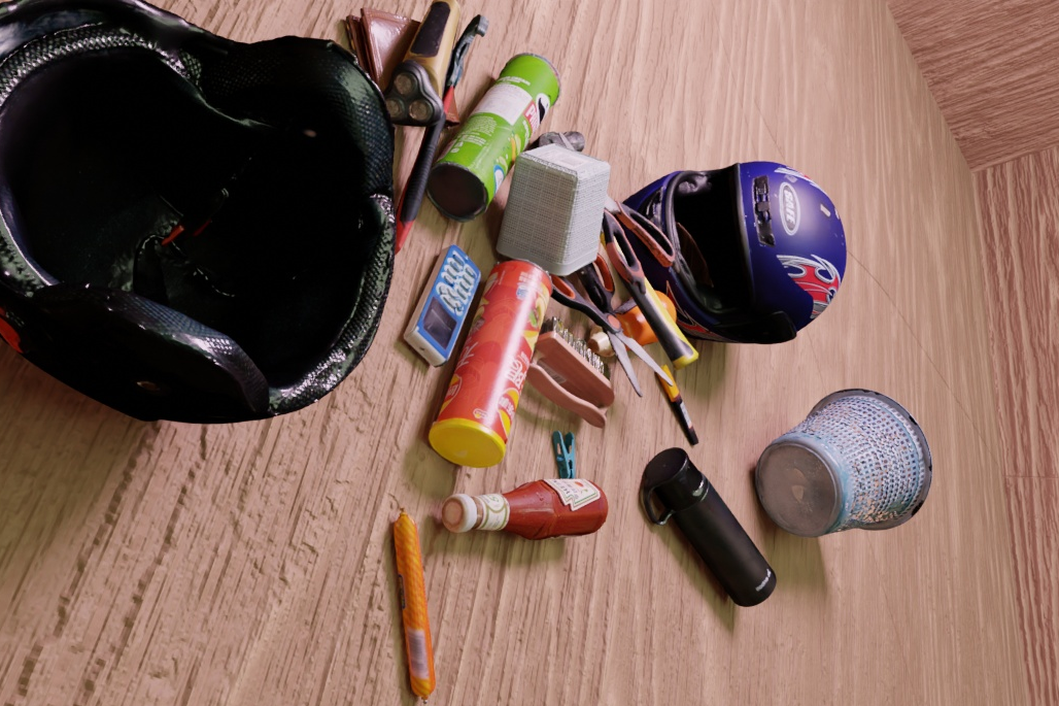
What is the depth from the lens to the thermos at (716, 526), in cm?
120.1
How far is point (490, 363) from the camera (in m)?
0.89
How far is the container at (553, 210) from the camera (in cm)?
100.9
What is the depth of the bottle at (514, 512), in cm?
92.4
